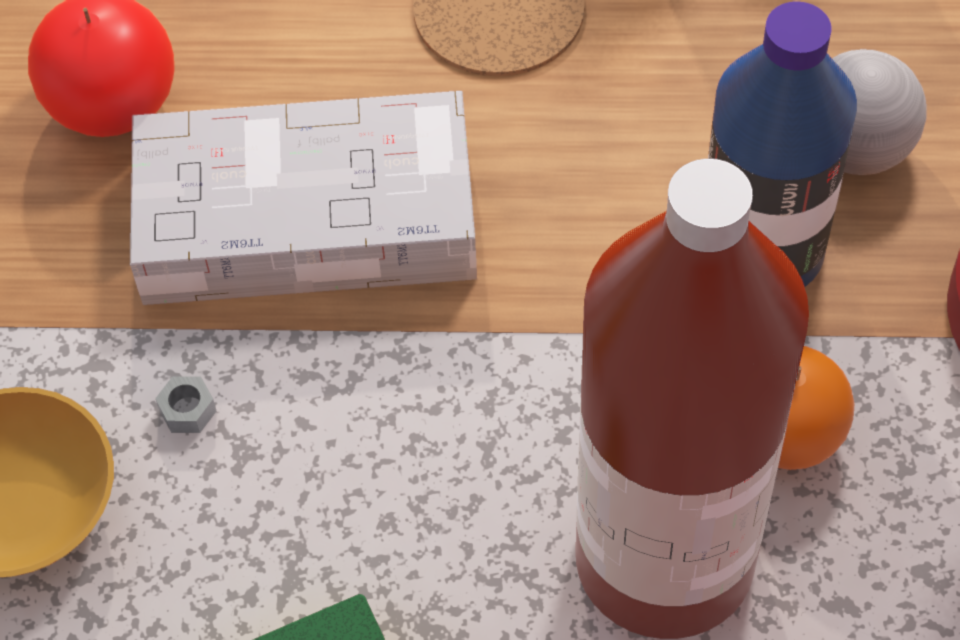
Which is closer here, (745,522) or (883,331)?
(745,522)

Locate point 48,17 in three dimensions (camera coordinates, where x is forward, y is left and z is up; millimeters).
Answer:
(1100, 232, 163)

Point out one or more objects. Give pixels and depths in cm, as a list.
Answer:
- nut [179, 392]: 104.6 cm

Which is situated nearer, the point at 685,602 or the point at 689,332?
the point at 689,332

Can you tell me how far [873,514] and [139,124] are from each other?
435mm

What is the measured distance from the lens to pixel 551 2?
3.855 feet

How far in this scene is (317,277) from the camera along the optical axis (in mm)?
1069

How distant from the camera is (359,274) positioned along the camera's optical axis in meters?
1.07

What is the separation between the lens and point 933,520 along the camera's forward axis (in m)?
1.00

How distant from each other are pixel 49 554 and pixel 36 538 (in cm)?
1.8

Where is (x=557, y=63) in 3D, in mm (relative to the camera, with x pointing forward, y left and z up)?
(1157, -44, 145)

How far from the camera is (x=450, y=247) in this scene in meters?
1.05

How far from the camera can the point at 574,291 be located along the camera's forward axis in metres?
1.08

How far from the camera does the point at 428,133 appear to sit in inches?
42.66

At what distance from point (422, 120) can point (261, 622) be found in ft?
0.93

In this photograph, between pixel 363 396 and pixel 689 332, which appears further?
pixel 363 396

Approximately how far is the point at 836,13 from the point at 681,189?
47.4 cm

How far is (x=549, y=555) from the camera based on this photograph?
3.283 ft
